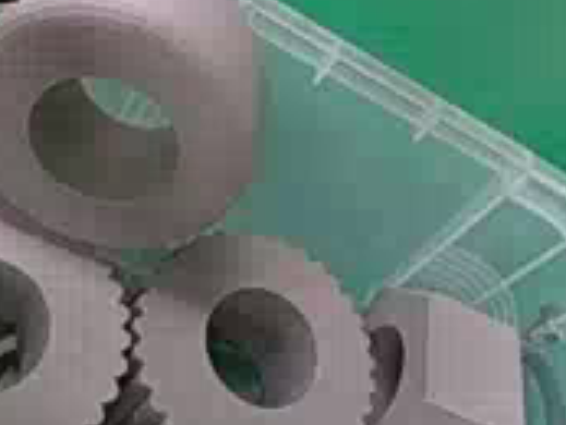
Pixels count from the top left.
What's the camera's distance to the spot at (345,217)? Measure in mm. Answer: 325
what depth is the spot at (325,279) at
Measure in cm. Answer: 31.3
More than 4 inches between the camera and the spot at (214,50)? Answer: yep
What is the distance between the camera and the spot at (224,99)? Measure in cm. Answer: 22.5
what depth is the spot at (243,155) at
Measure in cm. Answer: 23.9
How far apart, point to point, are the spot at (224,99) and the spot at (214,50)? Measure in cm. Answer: 1.6
